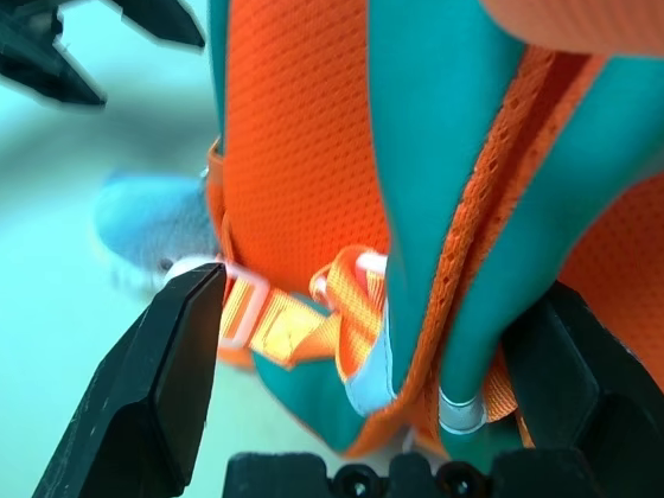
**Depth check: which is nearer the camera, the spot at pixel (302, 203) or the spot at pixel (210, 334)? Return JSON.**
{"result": "spot at pixel (210, 334)"}

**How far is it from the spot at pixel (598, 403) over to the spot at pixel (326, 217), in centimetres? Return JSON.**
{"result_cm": 10.4}

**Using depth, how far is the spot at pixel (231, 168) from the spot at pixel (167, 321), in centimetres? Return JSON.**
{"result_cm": 9.1}

